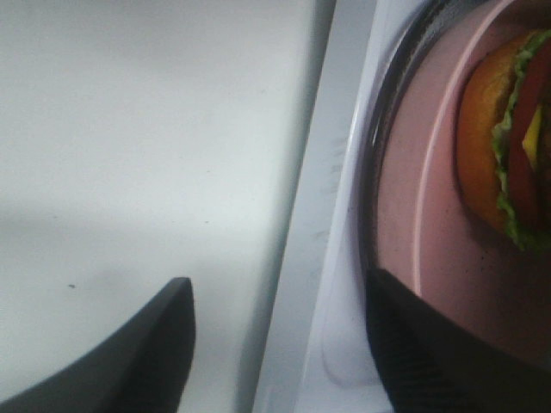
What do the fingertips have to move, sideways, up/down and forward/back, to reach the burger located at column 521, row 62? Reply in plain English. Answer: Your fingertips get to the burger located at column 521, row 62 if you move the hand 12.3 centimetres right, 5.5 centimetres up and 11.9 centimetres forward.
